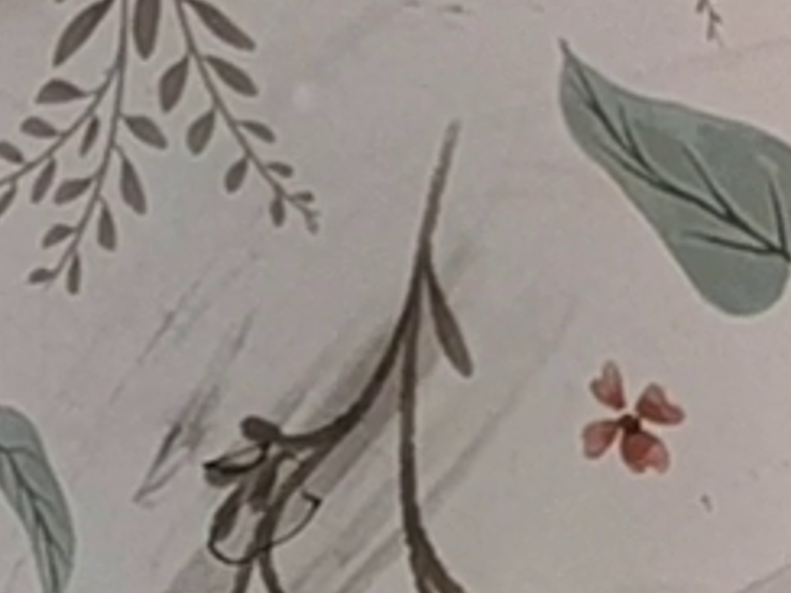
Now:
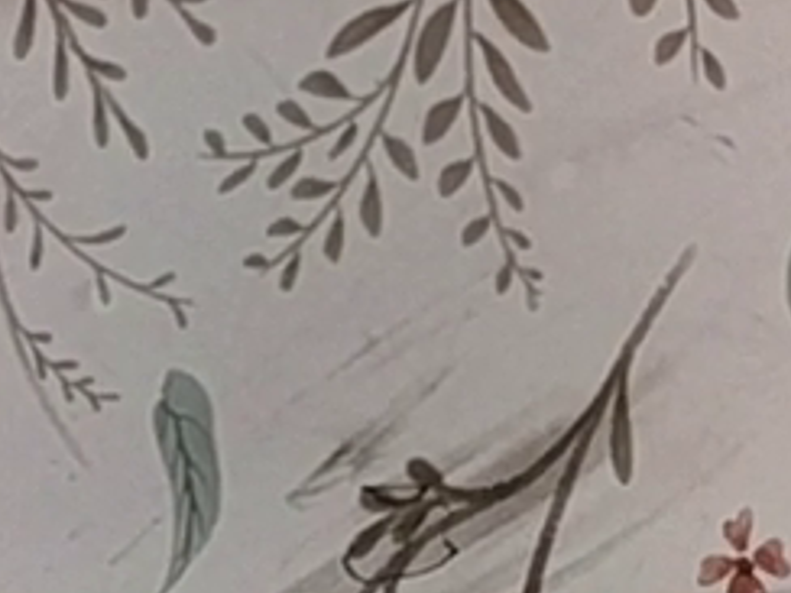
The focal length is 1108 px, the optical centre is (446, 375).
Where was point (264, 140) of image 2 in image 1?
[17, 162]
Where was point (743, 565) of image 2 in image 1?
[629, 423]
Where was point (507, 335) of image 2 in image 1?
[298, 265]
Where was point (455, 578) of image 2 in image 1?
[328, 530]
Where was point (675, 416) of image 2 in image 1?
[497, 290]
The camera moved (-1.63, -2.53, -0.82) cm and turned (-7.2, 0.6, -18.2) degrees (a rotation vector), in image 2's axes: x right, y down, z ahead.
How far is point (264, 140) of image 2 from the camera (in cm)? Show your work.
Same point in image 1: (17, 162)
Lens distortion: too large to triangulate
Depth ~ 11.6 cm
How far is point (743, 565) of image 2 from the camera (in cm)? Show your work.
Same point in image 1: (629, 423)
Lens distortion: too large to triangulate
Depth ~ 12.2 cm
